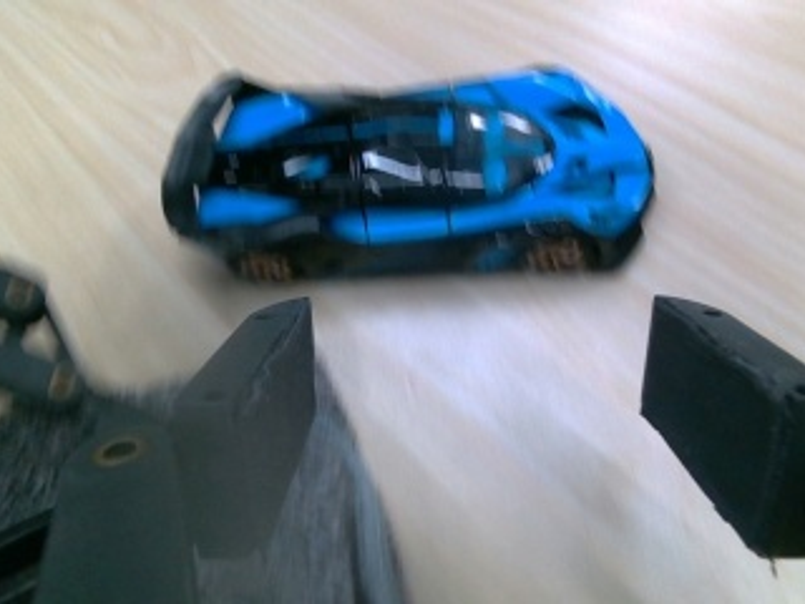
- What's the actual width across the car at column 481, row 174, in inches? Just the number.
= 2.3
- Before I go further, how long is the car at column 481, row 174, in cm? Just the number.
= 15.1
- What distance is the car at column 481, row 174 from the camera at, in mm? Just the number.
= 162
